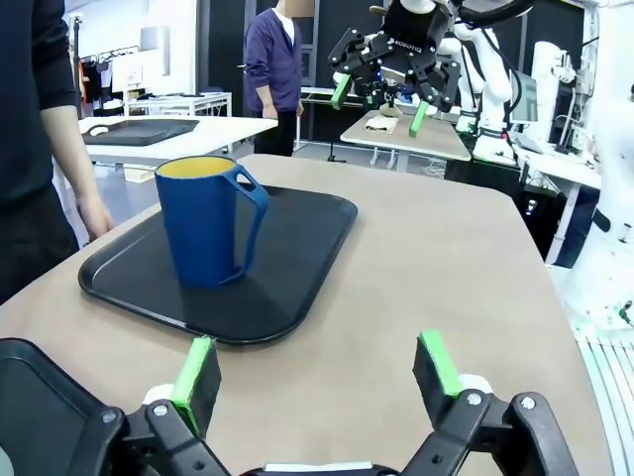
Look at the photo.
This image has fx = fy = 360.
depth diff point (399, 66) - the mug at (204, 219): 55 millimeters
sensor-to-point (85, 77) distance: 4504 millimeters
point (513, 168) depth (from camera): 1492 millimeters
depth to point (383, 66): 373 millimeters
